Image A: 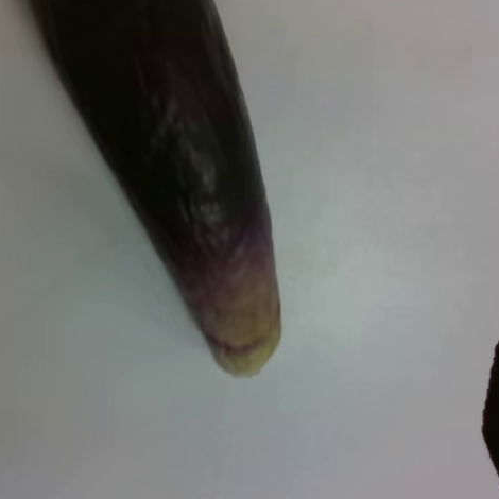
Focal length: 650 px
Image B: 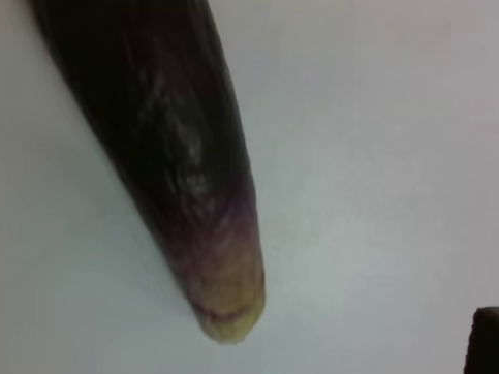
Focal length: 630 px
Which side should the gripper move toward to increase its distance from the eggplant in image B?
right
